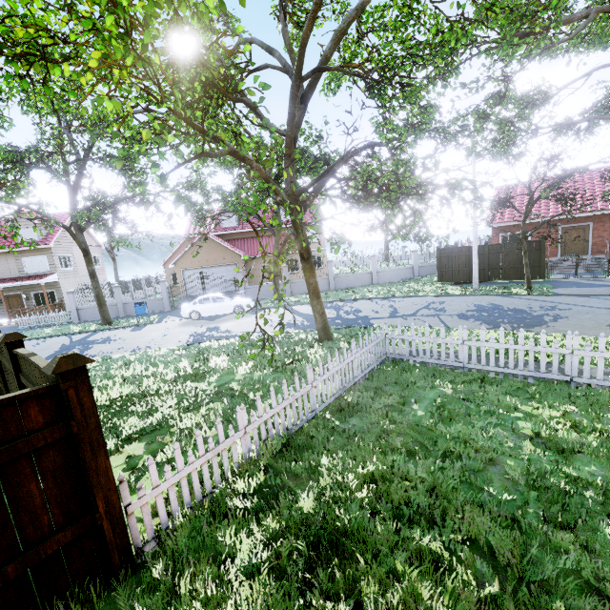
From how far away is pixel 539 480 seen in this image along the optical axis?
157 inches

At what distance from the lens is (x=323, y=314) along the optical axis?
36.9 ft

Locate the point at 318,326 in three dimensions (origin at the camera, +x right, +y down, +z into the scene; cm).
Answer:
(51, 80, 1132)

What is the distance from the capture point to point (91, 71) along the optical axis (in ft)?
15.0

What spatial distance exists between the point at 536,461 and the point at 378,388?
3198 millimetres

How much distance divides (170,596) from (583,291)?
19.6 m

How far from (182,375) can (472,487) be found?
7.71 metres

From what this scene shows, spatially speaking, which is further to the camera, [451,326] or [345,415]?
[451,326]

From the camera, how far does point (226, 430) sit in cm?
603

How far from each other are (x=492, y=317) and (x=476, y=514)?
10736 mm

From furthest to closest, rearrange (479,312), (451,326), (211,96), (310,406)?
1. (479,312)
2. (451,326)
3. (211,96)
4. (310,406)

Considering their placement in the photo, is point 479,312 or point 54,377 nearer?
point 54,377

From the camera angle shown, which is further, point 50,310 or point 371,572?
point 50,310

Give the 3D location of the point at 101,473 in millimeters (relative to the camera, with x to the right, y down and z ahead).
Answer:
(-2080, 1719, 3117)

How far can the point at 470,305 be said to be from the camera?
1492 cm

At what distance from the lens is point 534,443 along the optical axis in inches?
184

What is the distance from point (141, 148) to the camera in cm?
368

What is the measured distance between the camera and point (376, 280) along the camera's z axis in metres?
25.7

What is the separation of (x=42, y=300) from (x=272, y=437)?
31.7m

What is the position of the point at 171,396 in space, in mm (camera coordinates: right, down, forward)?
(-3341, 2295, 7609)

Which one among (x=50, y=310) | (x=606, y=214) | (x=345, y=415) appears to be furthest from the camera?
(x=50, y=310)

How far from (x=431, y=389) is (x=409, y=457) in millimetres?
2417

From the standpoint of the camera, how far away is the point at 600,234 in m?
20.5
